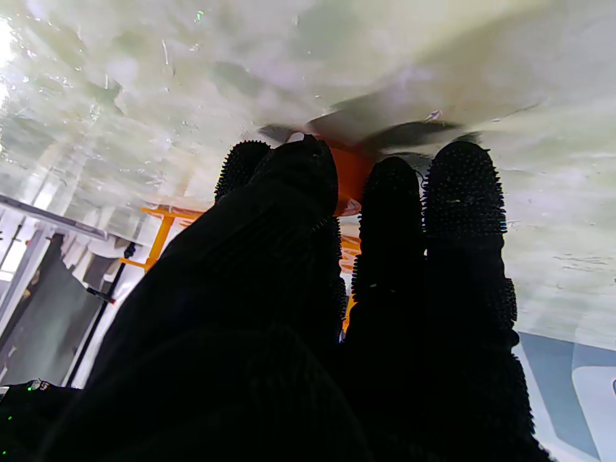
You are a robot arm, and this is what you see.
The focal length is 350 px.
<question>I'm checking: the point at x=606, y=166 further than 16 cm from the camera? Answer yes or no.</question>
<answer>No</answer>
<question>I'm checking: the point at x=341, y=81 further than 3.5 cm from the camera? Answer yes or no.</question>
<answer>Yes</answer>
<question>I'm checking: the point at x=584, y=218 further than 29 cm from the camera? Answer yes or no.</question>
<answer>No</answer>
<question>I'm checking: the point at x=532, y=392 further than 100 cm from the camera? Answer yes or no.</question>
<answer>No</answer>
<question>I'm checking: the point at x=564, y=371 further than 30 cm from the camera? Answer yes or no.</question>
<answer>Yes</answer>
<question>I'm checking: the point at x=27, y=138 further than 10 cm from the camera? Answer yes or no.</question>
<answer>Yes</answer>
